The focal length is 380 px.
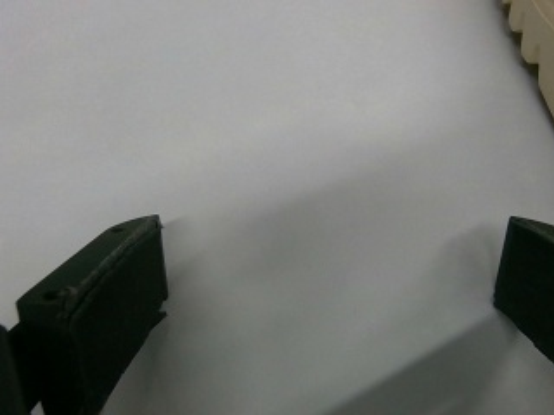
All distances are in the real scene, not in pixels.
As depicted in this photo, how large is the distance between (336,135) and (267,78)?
0.127 ft

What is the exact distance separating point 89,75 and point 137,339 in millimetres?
121

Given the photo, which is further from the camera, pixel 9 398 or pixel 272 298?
pixel 272 298

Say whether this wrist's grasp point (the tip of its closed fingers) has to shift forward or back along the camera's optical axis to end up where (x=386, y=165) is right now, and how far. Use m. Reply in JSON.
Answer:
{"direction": "forward", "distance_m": 0.025}

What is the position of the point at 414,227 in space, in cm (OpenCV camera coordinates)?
(4.8, 0.7, 12.8)

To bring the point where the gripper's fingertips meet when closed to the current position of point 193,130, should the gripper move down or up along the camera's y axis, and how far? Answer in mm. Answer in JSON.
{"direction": "up", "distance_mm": 37}

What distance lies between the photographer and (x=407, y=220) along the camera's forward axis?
129 mm

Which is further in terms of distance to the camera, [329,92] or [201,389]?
[329,92]

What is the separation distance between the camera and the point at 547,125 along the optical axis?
0.14 m

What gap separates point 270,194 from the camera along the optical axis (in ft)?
0.44

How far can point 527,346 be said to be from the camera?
0.09 metres

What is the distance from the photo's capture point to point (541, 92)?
14.7 cm

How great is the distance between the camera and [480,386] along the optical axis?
3.77 inches

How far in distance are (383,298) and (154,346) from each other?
0.197 feet

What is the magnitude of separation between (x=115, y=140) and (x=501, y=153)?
5.67 inches

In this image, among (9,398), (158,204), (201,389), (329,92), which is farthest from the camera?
(329,92)

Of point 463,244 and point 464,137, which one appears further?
point 464,137

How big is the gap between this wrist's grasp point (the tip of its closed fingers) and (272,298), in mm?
28

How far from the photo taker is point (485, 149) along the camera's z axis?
139 mm

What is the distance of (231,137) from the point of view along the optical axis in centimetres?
14.4

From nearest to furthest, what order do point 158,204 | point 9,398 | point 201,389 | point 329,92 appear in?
1. point 9,398
2. point 201,389
3. point 158,204
4. point 329,92

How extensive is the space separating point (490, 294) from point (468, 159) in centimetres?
5.8

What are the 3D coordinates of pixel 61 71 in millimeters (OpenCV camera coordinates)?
(-88, -56, 158)

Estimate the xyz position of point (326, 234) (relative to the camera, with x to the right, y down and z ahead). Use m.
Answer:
(0.017, 0.009, 0.127)

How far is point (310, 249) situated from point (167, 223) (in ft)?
0.15

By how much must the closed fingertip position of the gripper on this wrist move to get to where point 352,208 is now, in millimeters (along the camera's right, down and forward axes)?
(11, -7, 18)

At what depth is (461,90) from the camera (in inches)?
5.90
